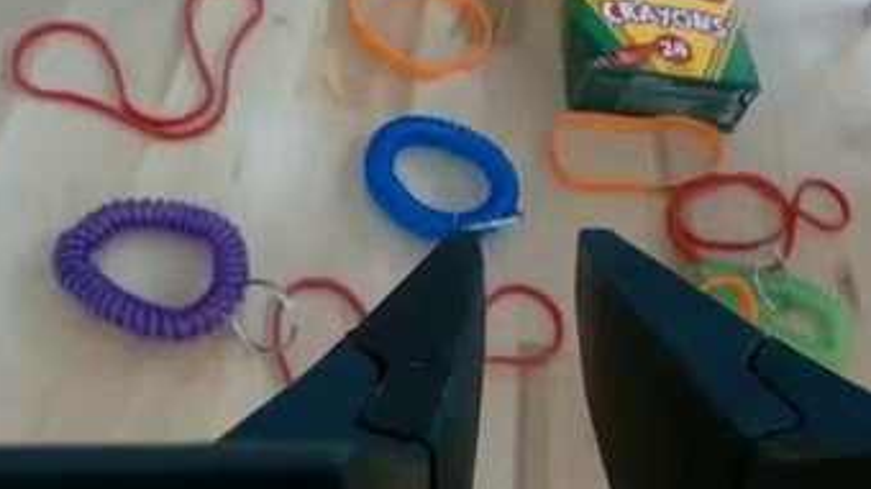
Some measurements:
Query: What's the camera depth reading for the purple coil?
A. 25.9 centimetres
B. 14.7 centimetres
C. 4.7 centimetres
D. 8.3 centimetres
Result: A
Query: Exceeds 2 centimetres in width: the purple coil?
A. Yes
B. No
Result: A
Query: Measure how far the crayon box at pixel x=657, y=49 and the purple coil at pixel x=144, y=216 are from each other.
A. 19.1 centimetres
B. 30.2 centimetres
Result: A
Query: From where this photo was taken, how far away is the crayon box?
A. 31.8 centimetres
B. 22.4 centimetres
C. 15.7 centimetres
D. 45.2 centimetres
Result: A
